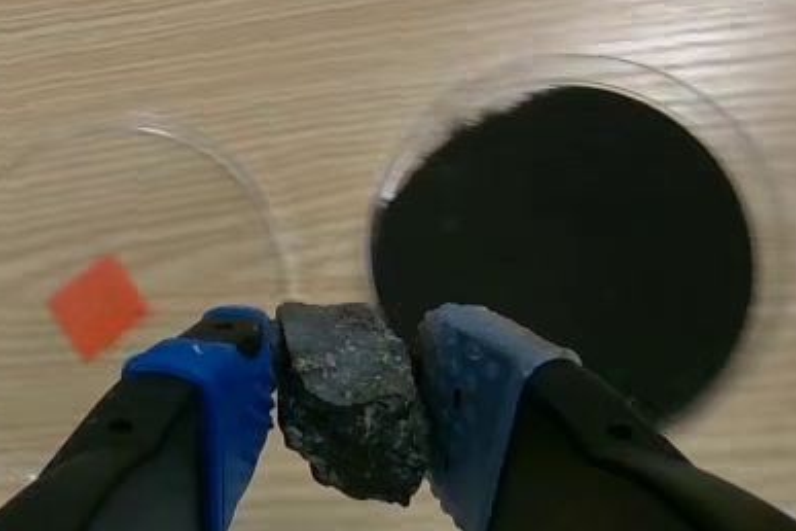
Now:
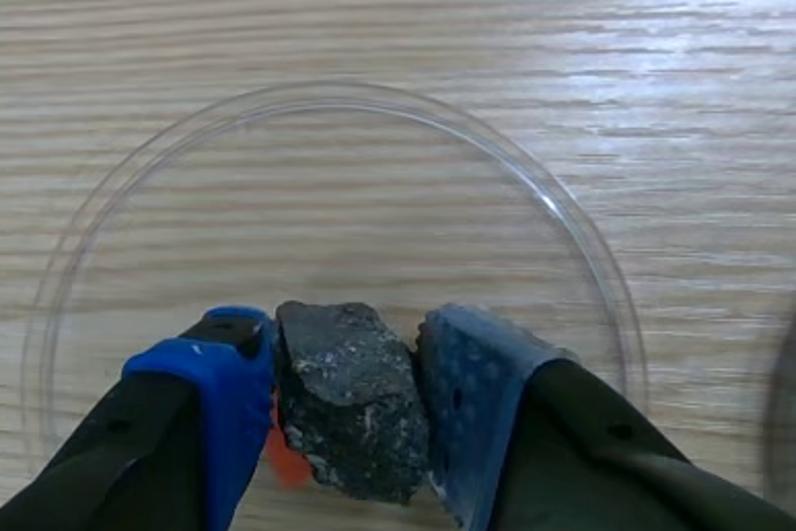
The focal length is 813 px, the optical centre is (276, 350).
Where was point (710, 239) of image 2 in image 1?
[327, 172]
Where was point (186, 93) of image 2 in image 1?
[12, 133]
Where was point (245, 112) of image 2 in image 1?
[50, 139]
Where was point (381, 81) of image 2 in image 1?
[130, 111]
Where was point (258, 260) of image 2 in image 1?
[63, 224]
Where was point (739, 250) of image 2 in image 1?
[343, 176]
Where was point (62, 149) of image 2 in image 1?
out of view
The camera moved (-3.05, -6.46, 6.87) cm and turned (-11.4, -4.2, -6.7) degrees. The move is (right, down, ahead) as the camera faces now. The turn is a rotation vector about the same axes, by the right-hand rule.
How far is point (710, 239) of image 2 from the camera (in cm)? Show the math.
In image 1: (327, 172)
Lens distortion: small
With the camera's turn undone = (327, 172) rotated by (11.4, 4.2, 6.7) degrees = (425, 2)
Disparity in x = 425 - 710 = -285 px
Pixels from centre = 425 - 276 = 149 px
Depth = (focal length · move right - pixels from centre · move ahead) / disparity = (813 · (-3.05) - 149 · 6.87) / (-285) = (-2479.65 - 1023.63) / (-285) = -3503.28 / (-285) = 12.3 cm
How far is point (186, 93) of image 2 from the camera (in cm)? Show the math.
In image 1: (12, 133)
Lens distortion: small
With the camera's turn undone = (12, 133) rotated by (11.4, 4.2, 6.7) degrees = (96, -74)
Disparity in y = -74 - 93 = -167 px
Pixels from centre = -74 - 350 = -424 px
Depth = (focal length · move down - pixels from centre · move ahead) / disparity = (813 · (-6.46) - (-424) · 6.87) / (-167) = (-5251.98 - (-2912.88)) / (-167) = -2339.1 / (-167) = 14.0 cm
